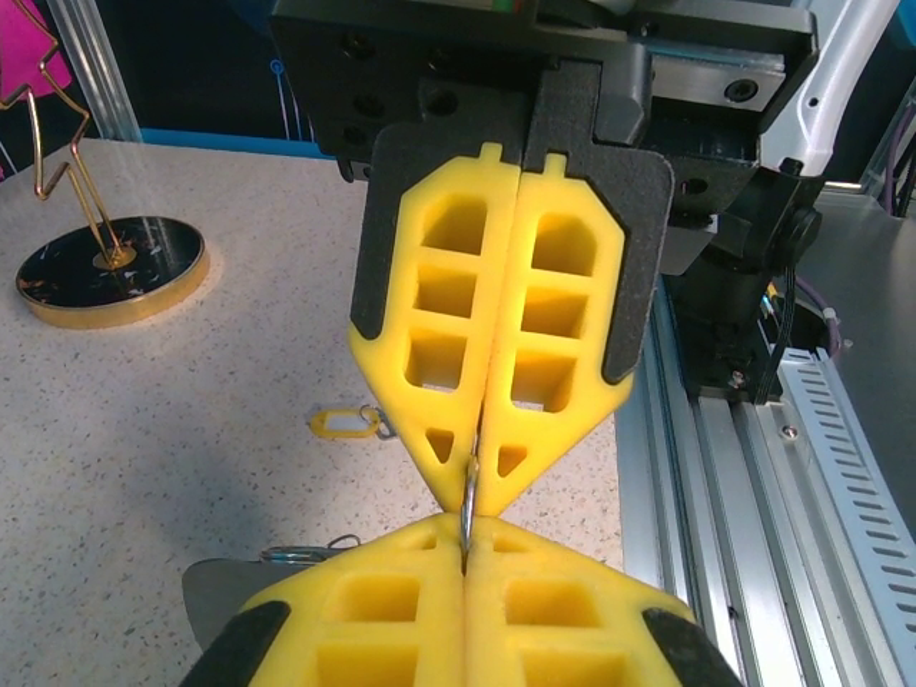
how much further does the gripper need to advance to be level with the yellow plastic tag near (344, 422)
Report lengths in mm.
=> 252 millimeters
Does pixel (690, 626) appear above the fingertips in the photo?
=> no
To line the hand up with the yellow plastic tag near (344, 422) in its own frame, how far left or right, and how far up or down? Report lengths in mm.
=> 85 millimeters left / 153 millimeters down
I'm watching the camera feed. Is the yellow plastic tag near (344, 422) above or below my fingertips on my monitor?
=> above
